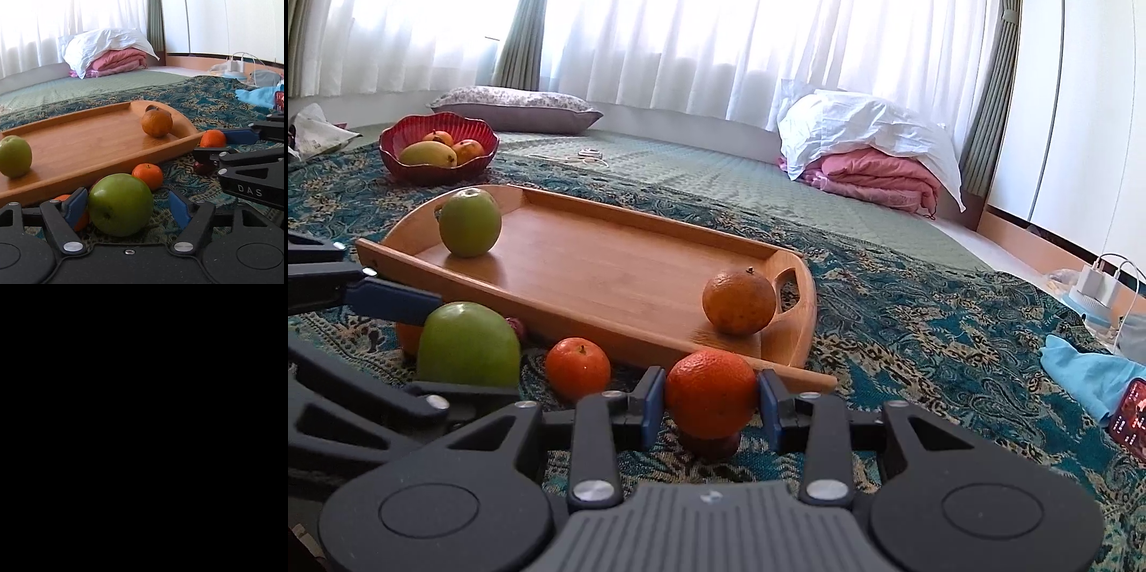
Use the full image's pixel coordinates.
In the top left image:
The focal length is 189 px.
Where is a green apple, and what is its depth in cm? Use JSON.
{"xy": [12, 156], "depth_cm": 21.2}
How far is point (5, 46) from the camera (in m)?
1.207
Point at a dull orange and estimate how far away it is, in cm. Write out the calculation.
Pixel: (157, 123)
Endpoints: (142, 116), (172, 129)
Size in the image = √((172 - 142)² + (129 - 116)²) = 33 px
Real size ≈ 5.3 cm
Distance from the camera = focal length × real size / size in the image = 189 × 5.3 / 33 = 30.4 cm
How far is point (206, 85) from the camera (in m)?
0.754
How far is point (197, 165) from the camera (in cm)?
22.7
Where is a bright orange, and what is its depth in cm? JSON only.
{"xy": [213, 138], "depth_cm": 19.2}
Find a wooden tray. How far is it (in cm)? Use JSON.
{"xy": [80, 139], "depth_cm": 33.0}
